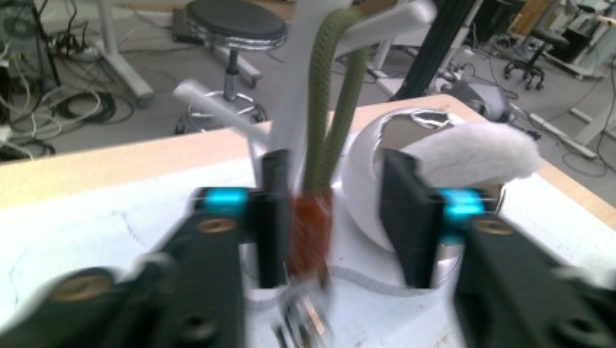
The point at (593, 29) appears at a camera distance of 335.4cm.
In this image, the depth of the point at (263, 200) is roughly 8.2cm.
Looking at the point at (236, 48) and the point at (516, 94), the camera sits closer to the point at (236, 48).
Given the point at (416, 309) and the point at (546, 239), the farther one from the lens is the point at (546, 239).
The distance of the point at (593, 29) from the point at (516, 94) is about 163.1cm.
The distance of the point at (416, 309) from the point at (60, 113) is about 144.0cm.
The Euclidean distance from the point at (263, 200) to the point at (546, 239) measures 42.4cm.
